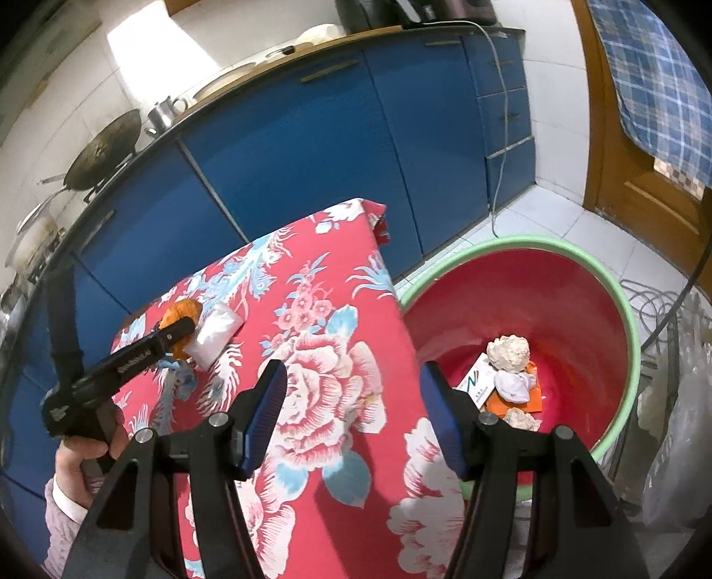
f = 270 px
Prompt: Estimate how far from the lens point (380,91) is.
Response: Estimated at 549 mm.

Prompt: Estimate how far from the lens point (469,370) is.
Response: Estimated at 388 mm.

Prompt: Estimate how far from the lens point (237,337) is.
Response: Estimated at 269 mm.

